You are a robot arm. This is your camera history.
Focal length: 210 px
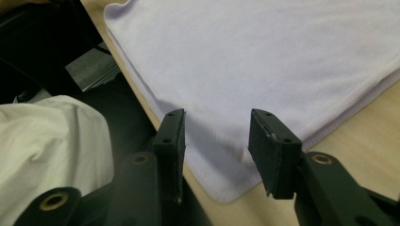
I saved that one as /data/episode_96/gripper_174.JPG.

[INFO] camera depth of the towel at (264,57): 200 millimetres.
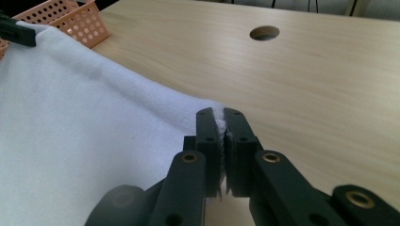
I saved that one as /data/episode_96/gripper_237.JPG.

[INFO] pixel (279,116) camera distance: 232 millimetres.
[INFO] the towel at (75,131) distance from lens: 206 millimetres.
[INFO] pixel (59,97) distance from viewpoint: 228 millimetres.
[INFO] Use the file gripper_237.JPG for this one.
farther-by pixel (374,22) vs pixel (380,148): 117 millimetres.
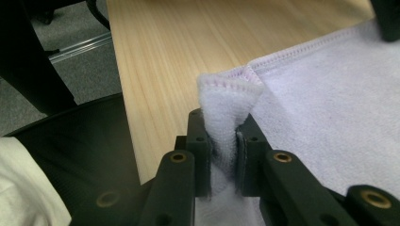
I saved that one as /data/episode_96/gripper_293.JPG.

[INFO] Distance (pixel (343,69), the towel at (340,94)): 21 millimetres.
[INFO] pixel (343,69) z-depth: 130 millimetres.
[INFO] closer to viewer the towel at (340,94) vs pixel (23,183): The towel at (340,94).
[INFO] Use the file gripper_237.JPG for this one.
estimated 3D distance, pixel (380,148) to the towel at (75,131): 289 millimetres.
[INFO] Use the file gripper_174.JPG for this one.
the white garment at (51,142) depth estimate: 255 millimetres.
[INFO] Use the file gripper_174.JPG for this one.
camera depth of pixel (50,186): 222 millimetres.
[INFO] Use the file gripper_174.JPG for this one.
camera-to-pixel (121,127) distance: 311 millimetres.
